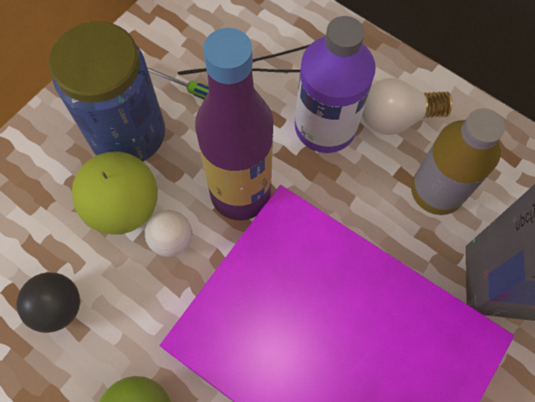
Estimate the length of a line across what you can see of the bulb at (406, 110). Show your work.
Real size ≈ 4.4 cm
Edges: (401, 132), (413, 87)
Size in pixels = √((413 - 401)² + (132 - 87)²) = 47 px
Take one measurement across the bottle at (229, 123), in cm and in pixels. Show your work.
Real size ≈ 5.8 cm
Edges: (195, 123), (272, 123)
Size in pixels = 272 - 195 = 77 px
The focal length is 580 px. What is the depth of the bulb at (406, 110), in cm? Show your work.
Depth = focal length × real size / size in pixels = 580 × 4.4 / 47 = 54.3 cm
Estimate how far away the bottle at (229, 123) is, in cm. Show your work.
Depth = focal length × real size / size in pixels = 580 × 5.8 / 77 = 43.7 cm
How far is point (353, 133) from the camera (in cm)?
56.9
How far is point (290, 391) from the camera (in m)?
0.476
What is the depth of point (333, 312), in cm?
50.0
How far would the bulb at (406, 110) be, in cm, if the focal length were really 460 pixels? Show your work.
Depth = focal length × real size / size in pixels = 460 × 4.4 / 47 = 43.1 cm
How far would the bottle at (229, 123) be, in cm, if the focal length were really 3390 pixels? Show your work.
Depth = focal length × real size / size in pixels = 3390 × 5.8 / 77 = 255.4 cm
